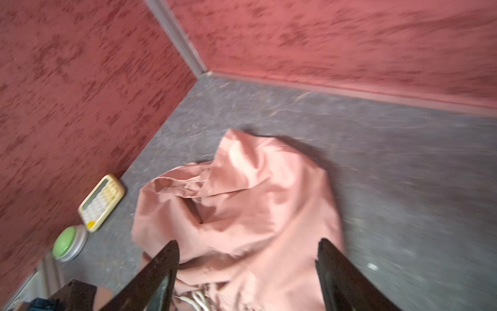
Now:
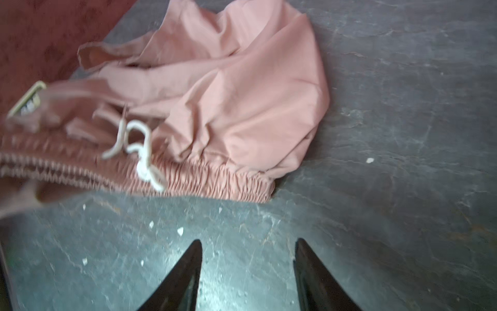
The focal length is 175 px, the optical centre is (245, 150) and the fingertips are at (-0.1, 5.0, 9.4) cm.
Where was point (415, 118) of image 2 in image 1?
[403, 229]
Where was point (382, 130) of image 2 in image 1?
[379, 238]
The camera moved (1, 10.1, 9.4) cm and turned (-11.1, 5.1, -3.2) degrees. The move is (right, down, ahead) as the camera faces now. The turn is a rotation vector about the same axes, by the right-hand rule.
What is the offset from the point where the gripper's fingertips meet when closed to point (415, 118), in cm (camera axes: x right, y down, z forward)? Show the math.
Same point in image 1: (403, 229)
Lens distortion: small, but non-square pixels can throw off triangulation
Estimated depth: about 19.5 cm
Right of the camera: about 19.1 cm
Down from the camera: about -3.4 cm
Offset = (right, down, depth) - fingertips = (19.1, -3.4, 19.5) - (-0.1, 5.0, 9.4) = (19.2, -8.4, 10.1) cm
Between the fingers? no
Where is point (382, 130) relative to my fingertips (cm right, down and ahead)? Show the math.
Same point in image 1: (379, 238)
Lens distortion: small, but non-square pixels can throw off triangulation
Estimated depth: about 20.0 cm
Right of the camera: about 15.8 cm
Down from the camera: about -2.2 cm
Offset = (right, down, depth) - fingertips = (15.8, -2.2, 20.0) - (-0.1, 5.0, 9.4) = (15.9, -7.2, 10.6) cm
Between the fingers? no
